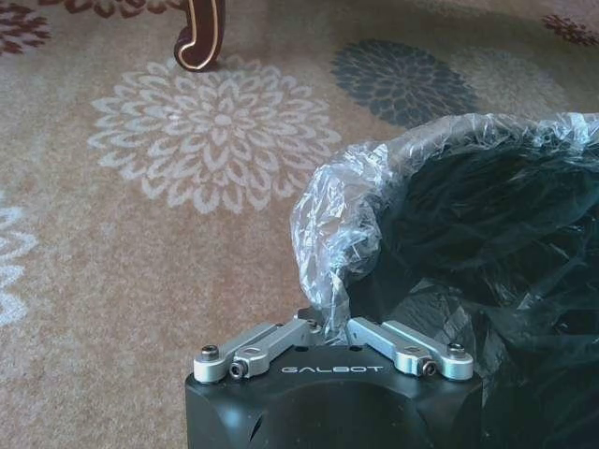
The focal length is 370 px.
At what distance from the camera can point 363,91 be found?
85.0cm

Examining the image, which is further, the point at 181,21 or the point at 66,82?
the point at 181,21

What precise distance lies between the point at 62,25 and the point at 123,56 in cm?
15.9

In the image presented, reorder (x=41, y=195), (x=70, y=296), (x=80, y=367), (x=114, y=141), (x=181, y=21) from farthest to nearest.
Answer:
(x=181, y=21), (x=114, y=141), (x=41, y=195), (x=70, y=296), (x=80, y=367)

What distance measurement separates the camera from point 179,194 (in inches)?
23.12

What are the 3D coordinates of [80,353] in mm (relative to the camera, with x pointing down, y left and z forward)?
(145, 260, 430)

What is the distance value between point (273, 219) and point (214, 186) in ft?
0.373

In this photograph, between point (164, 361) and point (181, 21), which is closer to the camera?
point (164, 361)

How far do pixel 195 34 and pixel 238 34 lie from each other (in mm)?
210

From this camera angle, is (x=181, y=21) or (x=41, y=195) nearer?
(x=41, y=195)

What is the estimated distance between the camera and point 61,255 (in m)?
0.492

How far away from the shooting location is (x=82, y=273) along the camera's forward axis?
48.4 cm

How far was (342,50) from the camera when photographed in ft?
3.077

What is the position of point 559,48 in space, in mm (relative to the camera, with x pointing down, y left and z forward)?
(-601, -852, 1207)

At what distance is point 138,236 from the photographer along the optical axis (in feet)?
1.743

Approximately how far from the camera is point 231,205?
1.947 ft

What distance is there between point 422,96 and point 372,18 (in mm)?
366

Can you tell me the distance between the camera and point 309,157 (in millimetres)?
691

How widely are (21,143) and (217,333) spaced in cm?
44.8

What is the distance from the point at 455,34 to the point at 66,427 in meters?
1.308

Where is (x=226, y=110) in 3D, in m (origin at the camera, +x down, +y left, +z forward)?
(-0.234, 0.148, 0.722)

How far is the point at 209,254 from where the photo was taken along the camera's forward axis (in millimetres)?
536

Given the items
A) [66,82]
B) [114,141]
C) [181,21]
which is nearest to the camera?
[114,141]
